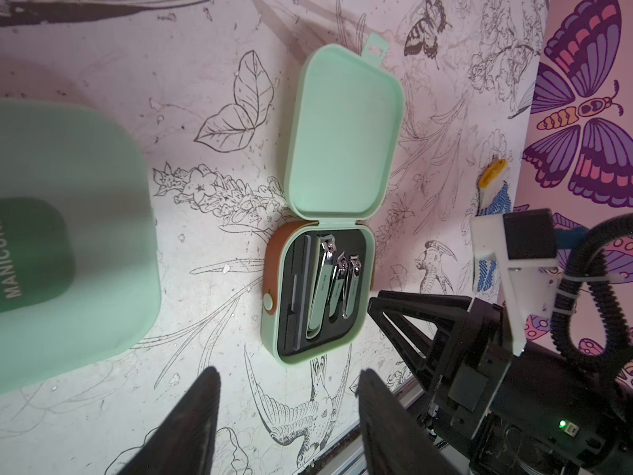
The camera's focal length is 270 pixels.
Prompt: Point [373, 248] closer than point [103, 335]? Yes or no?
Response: No

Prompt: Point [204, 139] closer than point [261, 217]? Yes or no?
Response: Yes

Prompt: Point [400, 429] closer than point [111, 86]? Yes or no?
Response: Yes

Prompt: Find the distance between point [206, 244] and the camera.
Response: Roughly 16.7 cm

